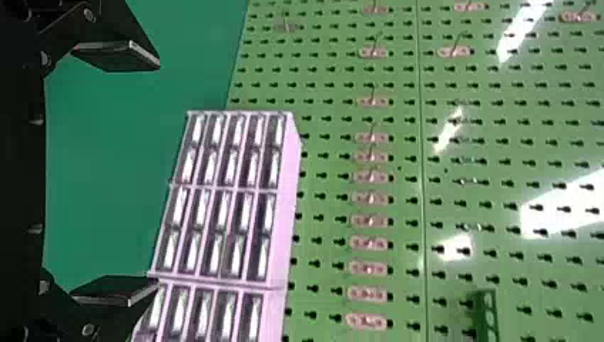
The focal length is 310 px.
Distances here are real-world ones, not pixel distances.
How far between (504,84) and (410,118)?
235 millimetres

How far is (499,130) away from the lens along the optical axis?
687 millimetres

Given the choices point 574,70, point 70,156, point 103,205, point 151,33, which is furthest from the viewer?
point 574,70

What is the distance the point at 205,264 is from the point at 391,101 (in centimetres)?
56.1

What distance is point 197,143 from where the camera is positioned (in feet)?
1.97

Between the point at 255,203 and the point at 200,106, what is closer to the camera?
the point at 255,203

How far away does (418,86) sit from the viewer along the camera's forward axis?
755 mm

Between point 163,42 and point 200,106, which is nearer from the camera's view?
point 163,42

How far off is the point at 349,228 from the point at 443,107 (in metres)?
0.37

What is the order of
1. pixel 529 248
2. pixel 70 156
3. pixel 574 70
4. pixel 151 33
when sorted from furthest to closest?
pixel 574 70
pixel 529 248
pixel 151 33
pixel 70 156

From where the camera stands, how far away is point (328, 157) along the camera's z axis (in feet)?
2.42

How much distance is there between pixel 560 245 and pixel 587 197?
0.395ft

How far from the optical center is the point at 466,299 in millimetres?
579

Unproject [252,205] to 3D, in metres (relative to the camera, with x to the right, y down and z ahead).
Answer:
(-0.090, 0.057, 0.548)

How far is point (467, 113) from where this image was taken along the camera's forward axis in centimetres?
71.1

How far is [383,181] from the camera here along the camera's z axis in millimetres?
683

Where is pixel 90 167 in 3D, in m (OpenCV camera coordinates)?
(-0.288, -0.009, 0.412)

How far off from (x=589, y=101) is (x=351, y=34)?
575mm

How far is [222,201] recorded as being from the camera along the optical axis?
554 mm

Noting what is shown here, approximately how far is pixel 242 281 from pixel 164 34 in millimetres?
458

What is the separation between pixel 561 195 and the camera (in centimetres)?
62.0

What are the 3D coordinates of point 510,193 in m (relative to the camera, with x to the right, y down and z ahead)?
(0.433, 0.040, 0.637)

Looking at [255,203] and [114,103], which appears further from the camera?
[255,203]
